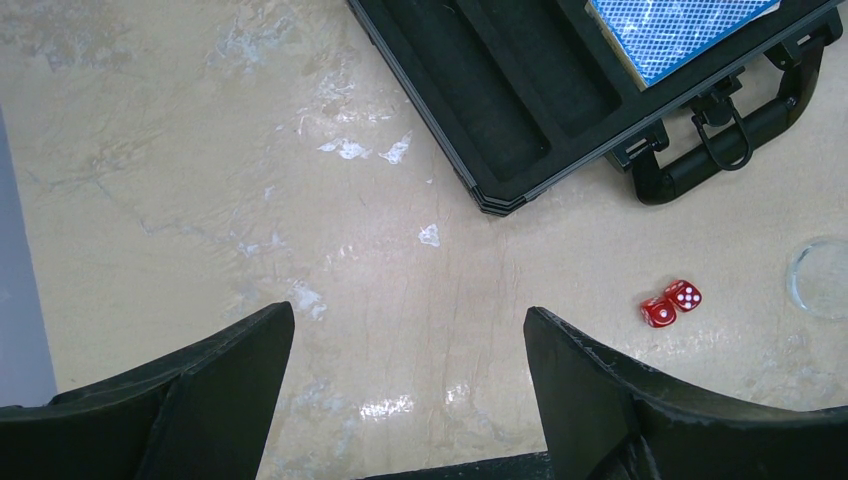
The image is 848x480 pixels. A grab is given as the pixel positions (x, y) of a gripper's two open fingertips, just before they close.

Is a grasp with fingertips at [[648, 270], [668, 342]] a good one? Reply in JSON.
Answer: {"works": true}

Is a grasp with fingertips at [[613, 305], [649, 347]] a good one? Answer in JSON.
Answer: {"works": false, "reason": "misses"}

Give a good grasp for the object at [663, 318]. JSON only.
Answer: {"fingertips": [[648, 280], [682, 325]]}

